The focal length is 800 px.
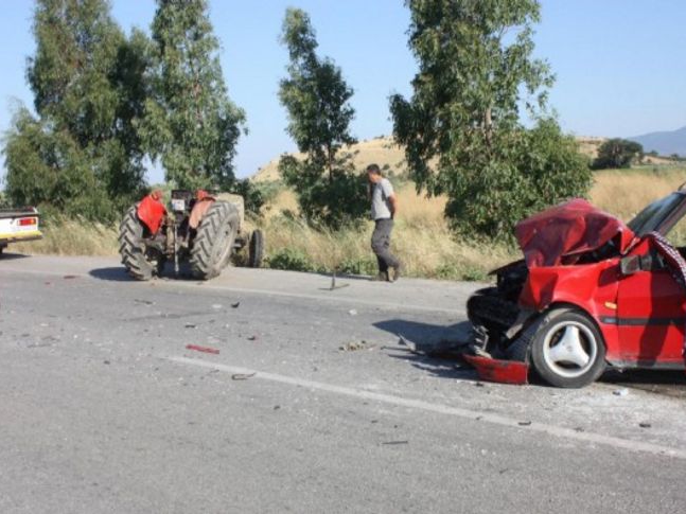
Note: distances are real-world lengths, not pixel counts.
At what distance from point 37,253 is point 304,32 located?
846 centimetres

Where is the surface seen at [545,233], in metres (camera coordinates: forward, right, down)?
(6.55, 1.66, -0.19)

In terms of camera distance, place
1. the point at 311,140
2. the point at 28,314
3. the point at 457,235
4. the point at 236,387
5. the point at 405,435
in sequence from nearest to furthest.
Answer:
the point at 405,435, the point at 236,387, the point at 28,314, the point at 457,235, the point at 311,140

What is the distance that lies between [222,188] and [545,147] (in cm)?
862

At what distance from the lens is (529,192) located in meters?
16.2

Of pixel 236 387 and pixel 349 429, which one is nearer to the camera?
pixel 349 429

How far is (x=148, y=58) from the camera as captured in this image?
866 inches

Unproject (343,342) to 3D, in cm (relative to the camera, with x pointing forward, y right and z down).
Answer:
(800, 0, 86)

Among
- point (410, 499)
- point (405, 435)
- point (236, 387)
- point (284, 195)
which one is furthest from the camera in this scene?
point (284, 195)

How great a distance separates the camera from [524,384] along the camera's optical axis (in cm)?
618

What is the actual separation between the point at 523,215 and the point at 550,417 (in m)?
11.2

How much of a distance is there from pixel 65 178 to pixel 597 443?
65.8 ft

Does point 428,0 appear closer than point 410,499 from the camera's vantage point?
No

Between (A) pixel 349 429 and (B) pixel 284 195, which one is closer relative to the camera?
(A) pixel 349 429

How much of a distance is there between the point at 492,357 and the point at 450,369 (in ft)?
1.85

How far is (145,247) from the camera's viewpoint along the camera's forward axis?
1290 cm

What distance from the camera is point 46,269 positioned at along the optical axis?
15.6m

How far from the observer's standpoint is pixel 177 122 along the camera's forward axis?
2008 centimetres

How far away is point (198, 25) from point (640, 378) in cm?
1639

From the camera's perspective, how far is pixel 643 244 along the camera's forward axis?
6.00 meters

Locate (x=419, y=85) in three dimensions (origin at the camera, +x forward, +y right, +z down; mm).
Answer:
(17533, 1678, -3773)

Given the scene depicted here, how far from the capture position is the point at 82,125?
22768mm

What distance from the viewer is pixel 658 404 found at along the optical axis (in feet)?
18.8
